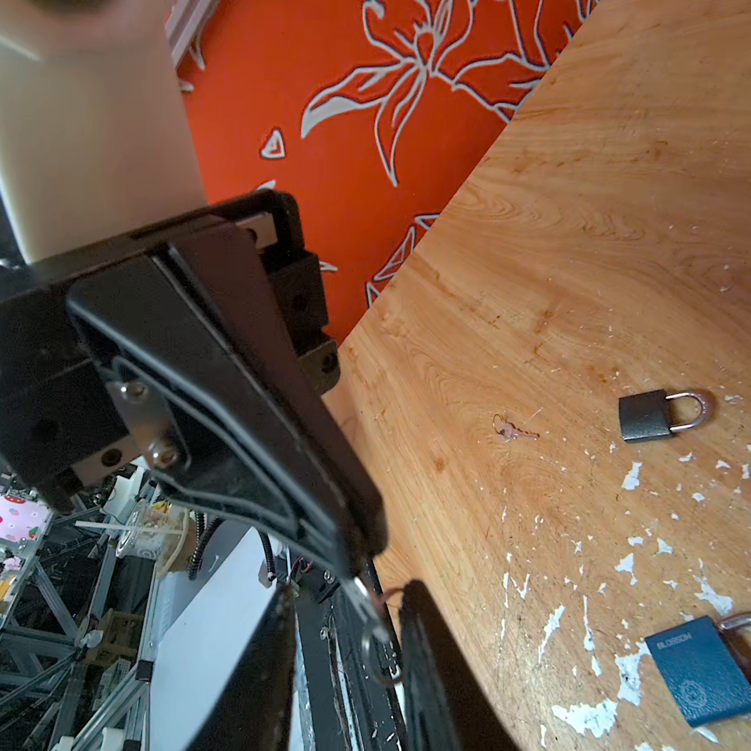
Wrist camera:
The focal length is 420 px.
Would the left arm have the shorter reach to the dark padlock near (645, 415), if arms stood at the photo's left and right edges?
no

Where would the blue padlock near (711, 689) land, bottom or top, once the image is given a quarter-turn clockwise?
bottom

